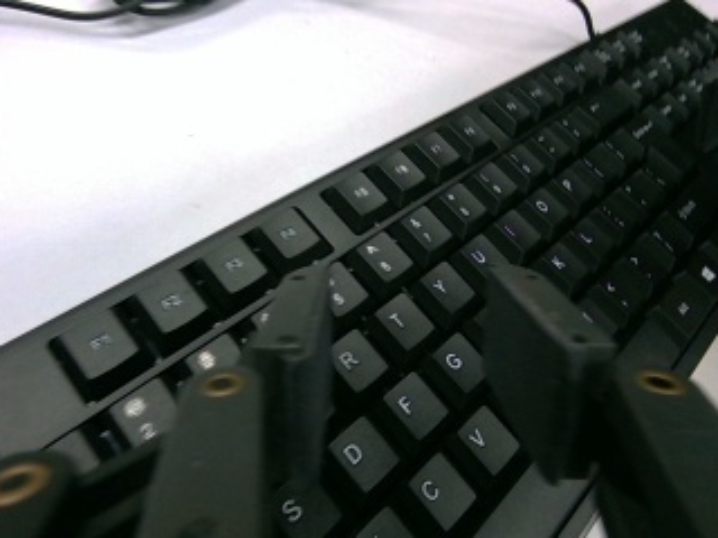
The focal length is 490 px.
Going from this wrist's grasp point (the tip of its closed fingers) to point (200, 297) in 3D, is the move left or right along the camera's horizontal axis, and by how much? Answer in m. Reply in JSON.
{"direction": "left", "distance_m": 0.053}

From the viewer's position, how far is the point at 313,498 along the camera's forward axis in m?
0.111

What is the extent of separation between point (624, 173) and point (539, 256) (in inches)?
2.61

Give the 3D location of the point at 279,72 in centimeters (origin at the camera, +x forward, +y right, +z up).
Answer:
(21.3, -3.5, 8.6)

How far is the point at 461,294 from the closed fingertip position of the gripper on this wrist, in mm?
39

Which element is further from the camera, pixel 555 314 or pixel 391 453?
pixel 391 453

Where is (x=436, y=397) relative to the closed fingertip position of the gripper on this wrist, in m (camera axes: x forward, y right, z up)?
(0.016, 0.008, -0.027)

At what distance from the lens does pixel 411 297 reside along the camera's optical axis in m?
0.145

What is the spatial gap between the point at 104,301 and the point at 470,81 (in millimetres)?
195

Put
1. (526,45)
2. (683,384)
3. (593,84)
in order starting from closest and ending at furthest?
(683,384) < (593,84) < (526,45)

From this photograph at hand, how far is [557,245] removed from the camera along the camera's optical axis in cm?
16.7

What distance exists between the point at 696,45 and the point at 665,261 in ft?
0.560

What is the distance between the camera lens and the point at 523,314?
3.29 inches

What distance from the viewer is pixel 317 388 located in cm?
7.6

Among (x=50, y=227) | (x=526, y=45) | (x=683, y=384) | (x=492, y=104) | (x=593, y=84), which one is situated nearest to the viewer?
(x=683, y=384)

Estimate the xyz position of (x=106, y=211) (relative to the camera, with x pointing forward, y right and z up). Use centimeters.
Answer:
(16.0, -8.2, 1.9)

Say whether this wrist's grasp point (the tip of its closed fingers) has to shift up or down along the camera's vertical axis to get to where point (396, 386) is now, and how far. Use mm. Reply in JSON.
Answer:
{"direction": "down", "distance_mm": 24}

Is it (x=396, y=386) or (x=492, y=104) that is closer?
(x=396, y=386)

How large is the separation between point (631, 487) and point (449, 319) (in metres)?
0.084

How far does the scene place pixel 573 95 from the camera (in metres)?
0.216

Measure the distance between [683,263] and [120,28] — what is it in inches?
9.73

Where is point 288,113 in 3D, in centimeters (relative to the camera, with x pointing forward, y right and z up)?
(20.2, -2.9, 6.4)

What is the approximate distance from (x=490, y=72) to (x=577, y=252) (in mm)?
123

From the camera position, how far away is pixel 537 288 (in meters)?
0.089

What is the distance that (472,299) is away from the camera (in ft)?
0.484

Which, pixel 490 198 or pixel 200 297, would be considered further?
pixel 490 198

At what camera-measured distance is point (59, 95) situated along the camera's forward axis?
0.181 metres
